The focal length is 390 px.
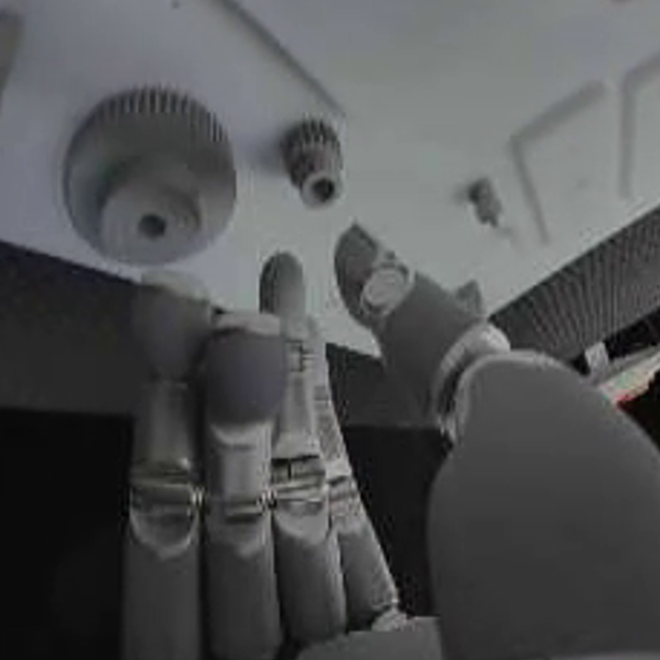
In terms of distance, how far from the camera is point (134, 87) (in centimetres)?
10.9

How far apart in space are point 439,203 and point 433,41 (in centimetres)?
9.0

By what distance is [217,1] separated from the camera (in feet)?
0.320

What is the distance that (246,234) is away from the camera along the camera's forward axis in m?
0.178

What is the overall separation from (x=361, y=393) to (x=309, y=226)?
24.3 cm

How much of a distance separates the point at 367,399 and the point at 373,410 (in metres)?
0.038

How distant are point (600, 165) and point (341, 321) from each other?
0.602ft

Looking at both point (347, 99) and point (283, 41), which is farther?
point (347, 99)

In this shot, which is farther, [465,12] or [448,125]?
[448,125]

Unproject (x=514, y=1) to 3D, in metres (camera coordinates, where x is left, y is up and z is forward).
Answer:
(-0.055, 0.090, 0.104)

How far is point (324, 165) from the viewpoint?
0.138 metres

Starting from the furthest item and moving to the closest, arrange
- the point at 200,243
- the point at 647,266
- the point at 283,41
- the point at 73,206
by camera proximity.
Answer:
the point at 647,266, the point at 200,243, the point at 73,206, the point at 283,41

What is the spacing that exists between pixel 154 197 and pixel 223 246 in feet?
0.193

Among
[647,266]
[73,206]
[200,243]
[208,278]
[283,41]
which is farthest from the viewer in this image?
[647,266]

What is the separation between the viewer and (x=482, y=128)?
0.159m

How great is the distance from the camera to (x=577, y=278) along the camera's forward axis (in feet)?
1.088

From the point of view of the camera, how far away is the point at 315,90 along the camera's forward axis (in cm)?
13.0

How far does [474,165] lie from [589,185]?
94 millimetres

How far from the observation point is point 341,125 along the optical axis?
0.145 meters

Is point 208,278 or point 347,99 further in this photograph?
point 208,278

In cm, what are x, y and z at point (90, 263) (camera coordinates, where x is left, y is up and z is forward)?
(10.4, 2.5, 15.5)

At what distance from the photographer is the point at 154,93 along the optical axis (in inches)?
4.42

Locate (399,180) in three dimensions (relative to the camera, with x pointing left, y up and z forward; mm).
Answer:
(-31, 57, 177)
